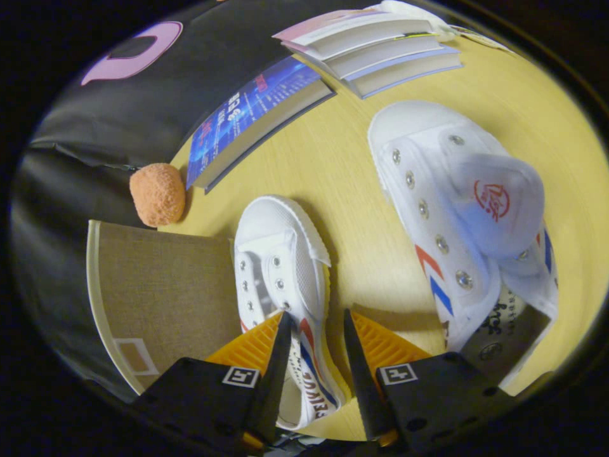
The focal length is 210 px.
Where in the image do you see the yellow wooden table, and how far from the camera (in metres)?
(347, 178), 0.175 metres

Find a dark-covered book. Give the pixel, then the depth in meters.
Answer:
(255, 120), 0.213 meters

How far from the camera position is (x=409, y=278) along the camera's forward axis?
0.412ft

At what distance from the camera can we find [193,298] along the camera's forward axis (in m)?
0.169

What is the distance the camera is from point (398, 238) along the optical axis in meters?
0.138

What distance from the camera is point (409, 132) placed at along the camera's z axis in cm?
10.3

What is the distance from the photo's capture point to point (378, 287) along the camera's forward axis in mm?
137

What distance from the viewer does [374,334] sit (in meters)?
0.100

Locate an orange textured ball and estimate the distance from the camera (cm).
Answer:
(158, 193), 29.8 cm

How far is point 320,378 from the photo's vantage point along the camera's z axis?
4.43 inches

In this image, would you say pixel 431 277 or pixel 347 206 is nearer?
pixel 431 277

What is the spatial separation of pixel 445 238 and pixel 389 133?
0.276ft

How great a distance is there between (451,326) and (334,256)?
4.28 inches

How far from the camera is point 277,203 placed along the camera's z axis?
15.9 centimetres

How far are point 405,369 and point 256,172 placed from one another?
26.1 centimetres

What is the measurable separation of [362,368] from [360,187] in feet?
0.485

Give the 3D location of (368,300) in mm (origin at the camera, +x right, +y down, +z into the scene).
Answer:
(46, 61, 139)

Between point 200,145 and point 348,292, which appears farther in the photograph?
point 200,145

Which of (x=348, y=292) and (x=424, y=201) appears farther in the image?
(x=348, y=292)

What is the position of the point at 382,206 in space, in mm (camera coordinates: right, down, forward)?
(60, -20, 150)
